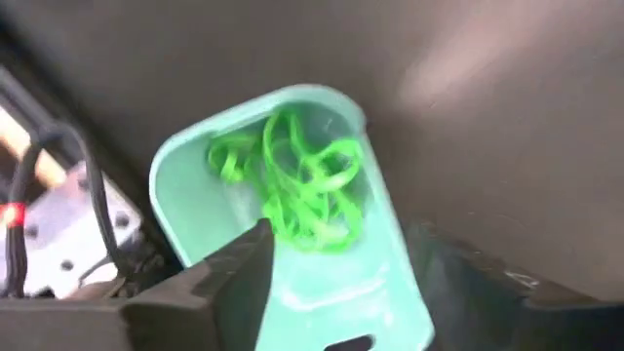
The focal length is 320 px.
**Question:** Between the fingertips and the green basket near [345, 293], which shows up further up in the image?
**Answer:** the fingertips

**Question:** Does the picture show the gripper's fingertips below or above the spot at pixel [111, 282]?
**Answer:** above

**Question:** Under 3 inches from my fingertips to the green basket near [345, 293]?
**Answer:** no

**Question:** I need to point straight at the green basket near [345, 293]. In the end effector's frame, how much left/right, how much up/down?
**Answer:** 0.4 inches to the right, 3.6 inches down

